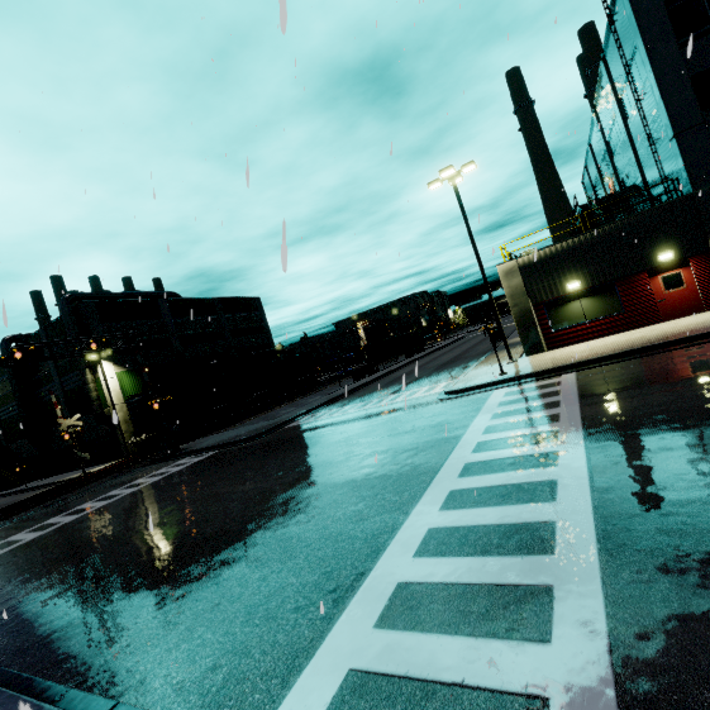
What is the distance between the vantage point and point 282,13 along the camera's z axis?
97cm

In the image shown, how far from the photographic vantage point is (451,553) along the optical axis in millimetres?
5703

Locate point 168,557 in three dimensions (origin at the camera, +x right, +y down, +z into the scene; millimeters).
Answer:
(-4125, 4487, 8777)

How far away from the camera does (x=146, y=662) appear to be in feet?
17.2

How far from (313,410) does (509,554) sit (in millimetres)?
24165

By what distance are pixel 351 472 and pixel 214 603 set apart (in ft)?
17.2

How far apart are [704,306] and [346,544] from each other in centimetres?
1942

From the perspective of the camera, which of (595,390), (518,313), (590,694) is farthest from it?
(518,313)

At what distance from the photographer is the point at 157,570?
325 inches

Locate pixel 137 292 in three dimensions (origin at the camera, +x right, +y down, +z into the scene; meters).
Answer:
(-23.26, -6.52, 42.02)

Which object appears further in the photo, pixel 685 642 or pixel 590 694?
pixel 685 642

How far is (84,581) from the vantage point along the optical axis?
886cm

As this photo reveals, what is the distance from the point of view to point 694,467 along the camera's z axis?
610 centimetres

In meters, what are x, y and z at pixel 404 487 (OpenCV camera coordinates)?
(1.03, 2.85, 8.72)

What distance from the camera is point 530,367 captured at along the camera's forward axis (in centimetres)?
1739

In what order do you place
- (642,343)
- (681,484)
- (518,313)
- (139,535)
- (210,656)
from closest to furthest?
1. (210,656)
2. (681,484)
3. (139,535)
4. (642,343)
5. (518,313)

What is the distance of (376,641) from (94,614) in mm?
5787

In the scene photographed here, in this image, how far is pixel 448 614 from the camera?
453 cm

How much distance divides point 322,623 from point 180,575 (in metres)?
4.09

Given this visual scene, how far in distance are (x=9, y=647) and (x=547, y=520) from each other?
360 inches

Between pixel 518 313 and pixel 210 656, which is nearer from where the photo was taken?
pixel 210 656

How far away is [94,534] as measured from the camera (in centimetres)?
1281

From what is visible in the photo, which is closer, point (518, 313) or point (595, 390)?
point (595, 390)
